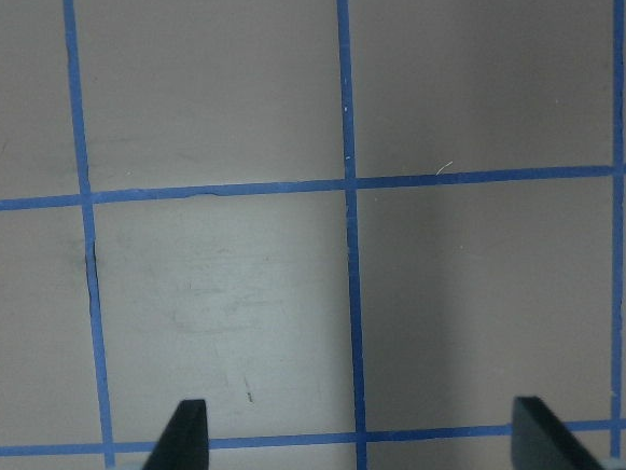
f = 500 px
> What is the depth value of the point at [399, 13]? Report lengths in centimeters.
43.1 cm
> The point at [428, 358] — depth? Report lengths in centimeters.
46.4 cm
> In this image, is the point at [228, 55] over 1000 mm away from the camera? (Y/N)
N
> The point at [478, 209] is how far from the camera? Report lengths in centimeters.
44.8 cm
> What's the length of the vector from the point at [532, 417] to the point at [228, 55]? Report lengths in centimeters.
39.3 cm
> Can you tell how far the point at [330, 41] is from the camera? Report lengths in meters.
0.435 m
